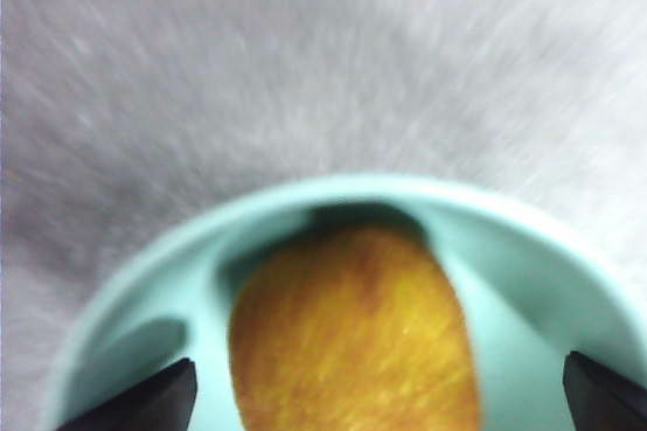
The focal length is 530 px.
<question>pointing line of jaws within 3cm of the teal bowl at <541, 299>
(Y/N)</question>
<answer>N.</answer>
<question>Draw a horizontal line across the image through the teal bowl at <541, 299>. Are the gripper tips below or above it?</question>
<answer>Below.</answer>
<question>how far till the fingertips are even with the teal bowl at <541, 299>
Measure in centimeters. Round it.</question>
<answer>3cm.</answer>
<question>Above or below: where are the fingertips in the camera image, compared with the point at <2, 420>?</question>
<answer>Above.</answer>
